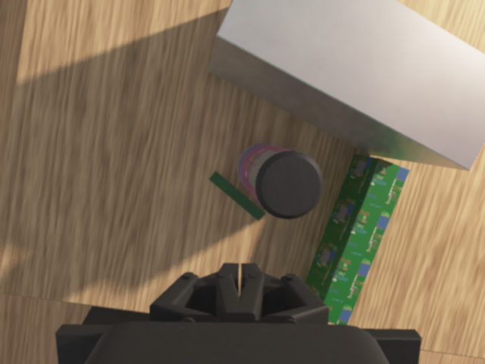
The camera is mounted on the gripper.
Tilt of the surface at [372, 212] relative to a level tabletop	0°
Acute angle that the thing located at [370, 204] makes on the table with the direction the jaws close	71°
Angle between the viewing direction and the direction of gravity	11°
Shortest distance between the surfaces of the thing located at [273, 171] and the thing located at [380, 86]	0.04 m
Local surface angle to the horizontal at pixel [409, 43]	0°
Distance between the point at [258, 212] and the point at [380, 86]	0.20 m
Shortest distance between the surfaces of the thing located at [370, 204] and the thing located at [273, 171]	0.07 m
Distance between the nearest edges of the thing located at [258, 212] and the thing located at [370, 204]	0.07 m
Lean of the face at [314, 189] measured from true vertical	89°
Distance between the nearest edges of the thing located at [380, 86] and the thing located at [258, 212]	0.09 m
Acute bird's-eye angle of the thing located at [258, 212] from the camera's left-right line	41°
